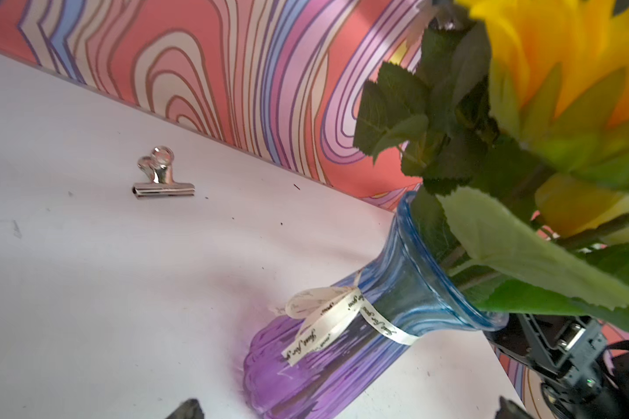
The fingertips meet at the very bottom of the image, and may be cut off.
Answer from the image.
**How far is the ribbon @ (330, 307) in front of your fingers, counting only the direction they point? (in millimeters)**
90

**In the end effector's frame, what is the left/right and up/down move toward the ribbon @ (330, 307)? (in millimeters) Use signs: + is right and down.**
-8, 28

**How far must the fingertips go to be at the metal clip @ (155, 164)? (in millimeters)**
352

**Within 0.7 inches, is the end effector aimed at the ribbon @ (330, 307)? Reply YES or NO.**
NO

